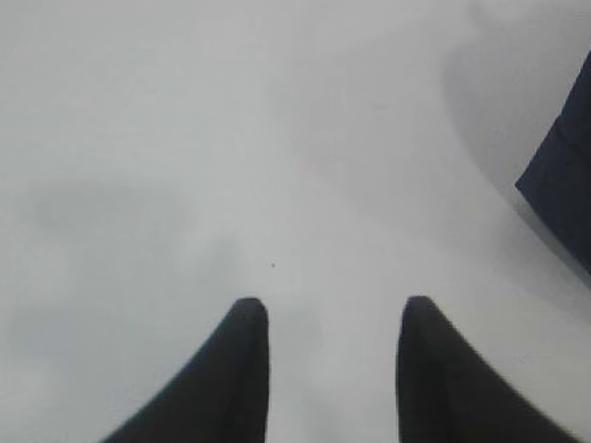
Can you tell how far pixel 384,125 is from the camera in cm?
Answer: approx. 46.8 centimetres
Could you estimate how far pixel 234,257 is from the camera in cm?
Answer: approx. 41.9 centimetres
What distance is pixel 416,404 from the camera at in cm?
Answer: approx. 10.0 centimetres
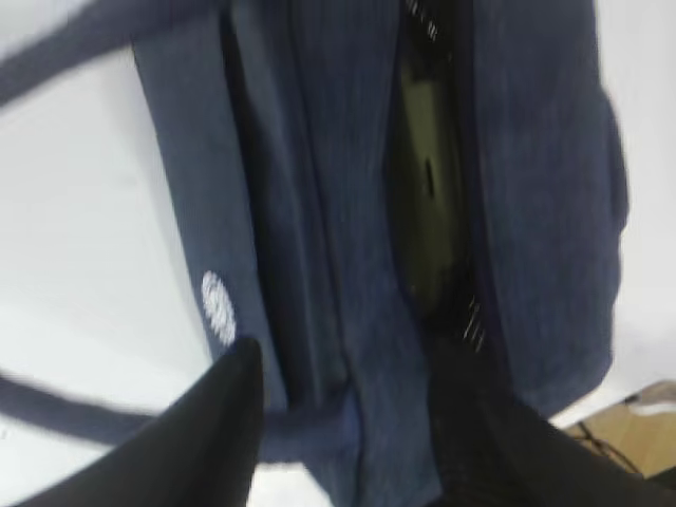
Can you tell how far pixel 363,418 is from the camera in cm?
Answer: approx. 15.6 centimetres
Could you estimate how far pixel 219,431 is from the camera in cm?
Answer: approx. 8.2 centimetres
What distance is pixel 370,402 from the camera at in cm?
Answer: approx. 15.6 centimetres
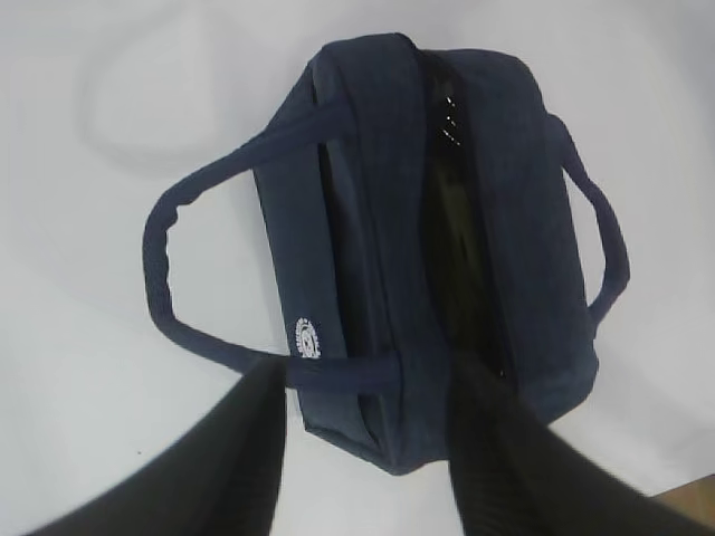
Can you tell how far pixel 590,501 is from the camera in cm?
Answer: approx. 6.8 centimetres
Could you estimate how far pixel 5,218 is from the camera in cm?
Answer: approx. 37.2 centimetres
What distance is pixel 552,391 from the camera at in cm?
Answer: approx. 27.3 centimetres
